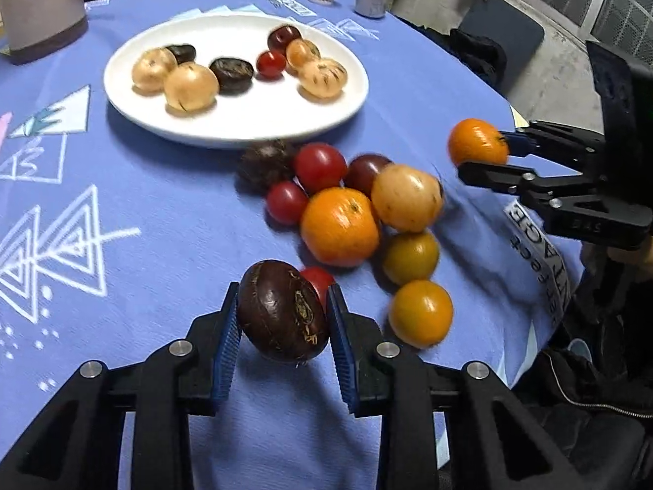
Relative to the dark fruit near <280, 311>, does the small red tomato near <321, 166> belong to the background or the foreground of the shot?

the background

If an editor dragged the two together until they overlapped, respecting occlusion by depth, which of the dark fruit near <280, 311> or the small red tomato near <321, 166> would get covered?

the small red tomato

